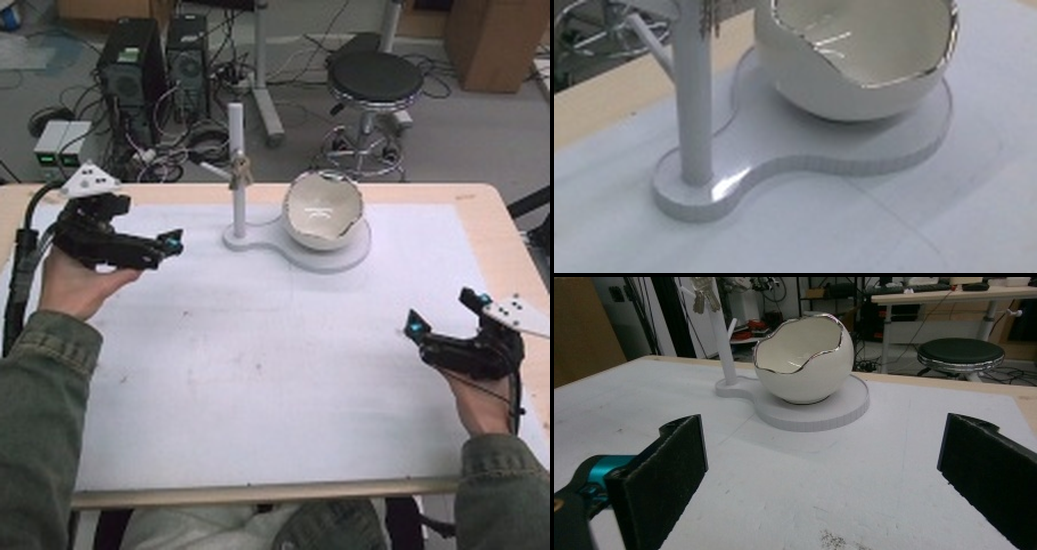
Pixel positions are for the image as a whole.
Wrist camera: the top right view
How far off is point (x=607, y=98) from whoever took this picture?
About 434 millimetres.
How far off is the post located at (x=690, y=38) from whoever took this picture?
About 267 millimetres.
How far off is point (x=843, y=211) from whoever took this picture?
About 355 millimetres.
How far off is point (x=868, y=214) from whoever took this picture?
About 356 millimetres.
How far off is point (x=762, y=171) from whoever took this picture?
About 362 millimetres.
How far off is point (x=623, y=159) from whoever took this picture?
About 366 millimetres.
